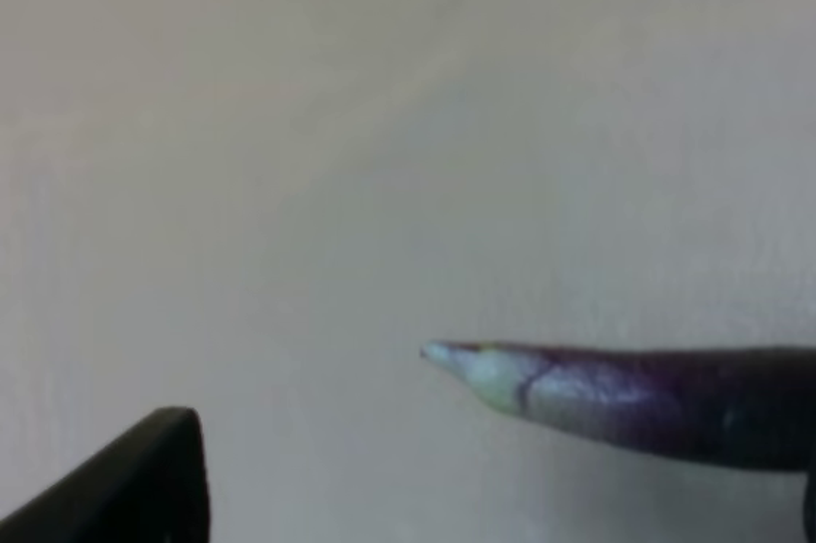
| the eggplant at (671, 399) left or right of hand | Right |
